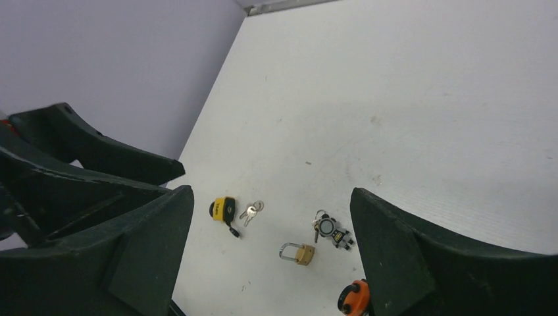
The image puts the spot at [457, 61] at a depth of 40.3cm.
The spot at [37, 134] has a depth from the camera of 21.5cm.
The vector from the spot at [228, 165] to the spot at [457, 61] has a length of 45.1cm.
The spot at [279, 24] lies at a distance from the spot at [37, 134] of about 60.2cm.
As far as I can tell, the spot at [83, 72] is 59.5cm from the camera.
